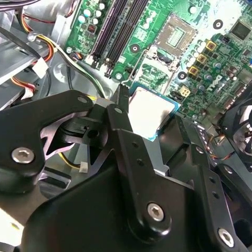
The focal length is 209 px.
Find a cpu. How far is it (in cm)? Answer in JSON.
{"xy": [149, 111], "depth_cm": 15.3}
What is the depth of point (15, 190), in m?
0.064
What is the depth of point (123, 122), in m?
0.105
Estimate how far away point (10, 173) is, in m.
0.060
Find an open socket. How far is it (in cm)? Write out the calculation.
Position in the image: (174, 35)
Opposite edges: (163, 28), (188, 44)
Apparent size = sqrt((188 - 163)**2 + (44 - 28)**2) = 30 px
True size ~ 3.9 cm
Depth = focal length * true size / apparent size = 209 * 3.9 / 30 = 27.2 cm
